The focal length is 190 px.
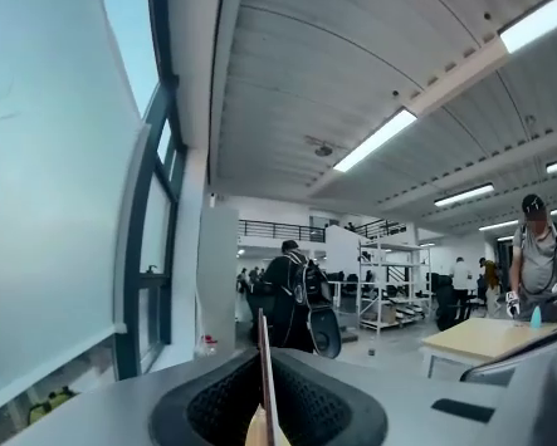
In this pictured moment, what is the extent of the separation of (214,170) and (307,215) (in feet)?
13.679

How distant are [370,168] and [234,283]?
108.11 inches

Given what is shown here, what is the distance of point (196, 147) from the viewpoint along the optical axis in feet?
6.909

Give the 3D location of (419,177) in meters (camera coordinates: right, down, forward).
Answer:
(2.510, -0.885, 3.082)

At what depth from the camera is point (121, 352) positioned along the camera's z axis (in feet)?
2.099

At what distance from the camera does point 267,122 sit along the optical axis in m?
2.177

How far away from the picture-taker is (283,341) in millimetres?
1449

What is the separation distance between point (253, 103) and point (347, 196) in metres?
2.854

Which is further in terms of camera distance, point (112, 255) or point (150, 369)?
point (150, 369)

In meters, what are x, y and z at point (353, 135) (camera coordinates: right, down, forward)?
(0.948, -1.125, 2.313)

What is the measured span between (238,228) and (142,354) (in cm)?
148.5

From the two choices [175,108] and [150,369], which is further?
[175,108]

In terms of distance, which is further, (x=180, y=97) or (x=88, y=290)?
(x=180, y=97)

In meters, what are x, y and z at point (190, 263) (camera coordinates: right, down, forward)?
(-0.865, 0.379, 1.720)

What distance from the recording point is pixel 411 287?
407.6cm

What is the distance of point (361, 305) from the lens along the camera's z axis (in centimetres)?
399.9

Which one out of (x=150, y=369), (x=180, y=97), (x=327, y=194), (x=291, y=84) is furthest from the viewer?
(x=327, y=194)

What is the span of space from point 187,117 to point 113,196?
1277mm

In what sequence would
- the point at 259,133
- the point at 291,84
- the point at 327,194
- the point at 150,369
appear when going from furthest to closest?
the point at 327,194 > the point at 259,133 > the point at 291,84 > the point at 150,369

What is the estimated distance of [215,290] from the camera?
1732 millimetres

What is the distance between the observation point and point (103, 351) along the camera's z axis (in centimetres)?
56.8

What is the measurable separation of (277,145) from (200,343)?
8.344 feet

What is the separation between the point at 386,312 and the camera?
3.321 m
